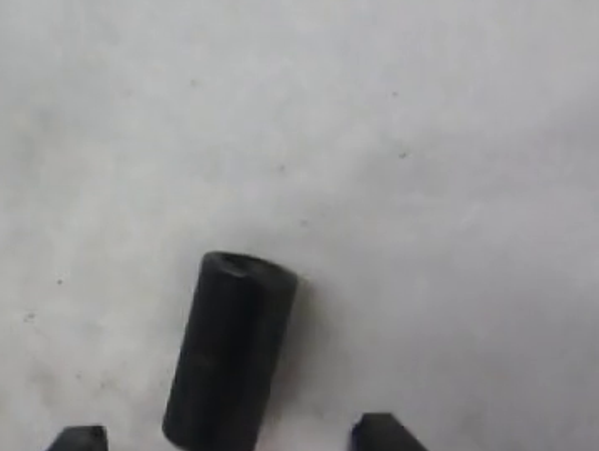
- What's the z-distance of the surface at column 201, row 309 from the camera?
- Around 4.9 inches
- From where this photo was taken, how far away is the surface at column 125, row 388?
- Around 5.6 inches
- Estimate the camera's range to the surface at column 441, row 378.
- Around 5.5 inches
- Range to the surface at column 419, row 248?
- Around 5.4 inches
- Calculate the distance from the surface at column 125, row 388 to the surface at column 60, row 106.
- Around 2.0 inches
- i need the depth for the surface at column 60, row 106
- Around 5.4 inches
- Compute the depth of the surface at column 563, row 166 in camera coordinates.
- Around 5.3 inches
